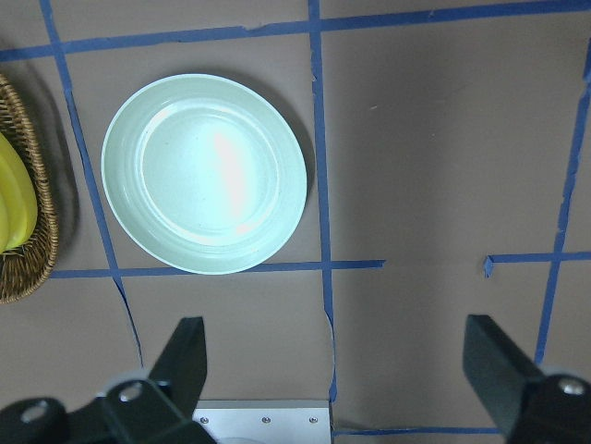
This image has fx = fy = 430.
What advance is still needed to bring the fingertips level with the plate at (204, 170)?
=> 27.4 cm
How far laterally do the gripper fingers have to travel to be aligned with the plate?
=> 11.4 cm to the left
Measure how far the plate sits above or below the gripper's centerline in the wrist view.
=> 3.2 cm up
